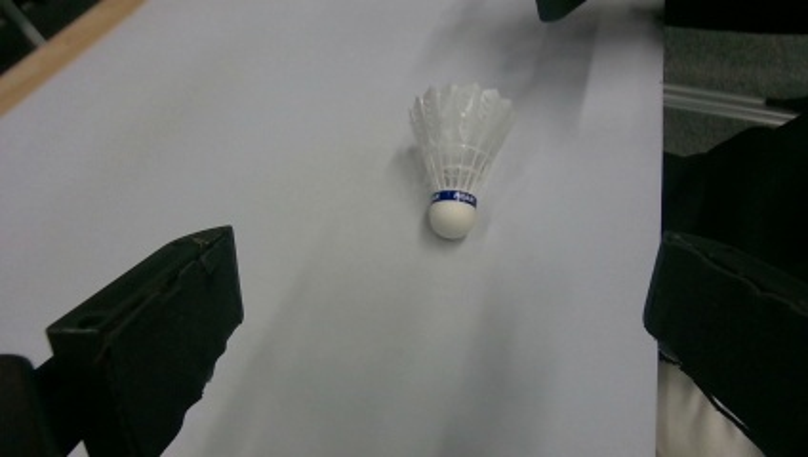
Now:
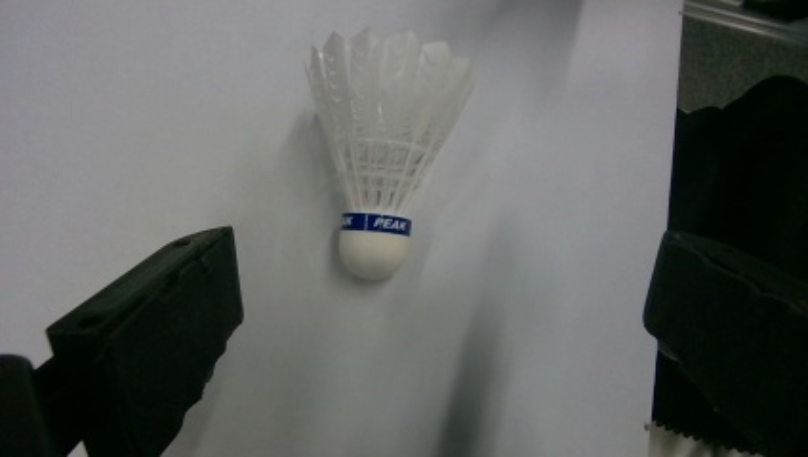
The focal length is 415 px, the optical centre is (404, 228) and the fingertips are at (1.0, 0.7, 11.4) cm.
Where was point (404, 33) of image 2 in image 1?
[472, 84]
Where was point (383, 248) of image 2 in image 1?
[459, 214]
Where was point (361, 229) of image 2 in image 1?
[445, 199]
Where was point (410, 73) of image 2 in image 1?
[476, 106]
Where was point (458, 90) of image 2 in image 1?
[505, 118]
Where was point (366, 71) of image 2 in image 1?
[450, 106]
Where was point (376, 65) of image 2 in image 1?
[455, 102]
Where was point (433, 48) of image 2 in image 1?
[489, 93]
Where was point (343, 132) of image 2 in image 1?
[434, 143]
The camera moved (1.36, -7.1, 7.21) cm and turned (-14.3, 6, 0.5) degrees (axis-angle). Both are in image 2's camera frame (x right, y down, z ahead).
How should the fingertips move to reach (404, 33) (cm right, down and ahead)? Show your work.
Match in image 1: (472, 84)
Lens distortion: small
Corrected for the turn = (472, 84) rotated by (14.3, -6, -0.5) degrees = (432, -44)
Disparity in y = -44 - 33 = -77 px
Pixels from centre = -44 - 228 = -272 px
Depth = (focal length * move down - pixels from centre * move ahead) / disparity = (415 * (-7.1) - (-272) * 7.21) / (-77) = (-2946.5 - (-1961.12)) / (-77) = -985.38 / (-77) = 12.8 cm
Right of the camera = (x - centre x) * depth / focal length = (404 - 404) * 12.8 / 415 = 0.0 cm
Down from the camera = (y - centre y) * depth / focal length = (33 - 228) * 12.8 / 415 = -6.0 cm
From the fingertips = (right, down, depth) - fingertips = (0.0, -6.0, 12.8) - (1.0, 0.7, 11.4) = (-1.0, -6.7, 1.4) cm
Would closing now pinch that exact spot? no
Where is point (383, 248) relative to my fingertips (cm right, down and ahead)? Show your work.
Match in image 1: (459, 214)
Lens distortion: small
Corrected for the turn = (459, 214) rotated by (14.3, -6, -0.5) degrees = (416, 107)
Disparity in y = 107 - 248 = -141 px
Pixels from centre = 107 - 228 = -121 px
Depth = (focal length * move down - pixels from centre * move ahead) / disparity = (415 * (-7.1) - (-121) * 7.21) / (-141) = (-2946.5 - (-872.41)) / (-141) = -2074.09 / (-141) = 14.7 cm
Right of the camera = (x - centre x) * depth / focal length = (383 - 404) * 14.7 / 415 = -0.7 cm
Down from the camera = (y - centre y) * depth / focal length = (248 - 228) * 14.7 / 415 = 0.7 cm
From the fingertips = (right, down, depth) - fingertips = (-0.7, 0.7, 14.7) - (1.0, 0.7, 11.4) = (-1.7, 0.0, 3.3) cm
Would closing now pinch that exact spot? no
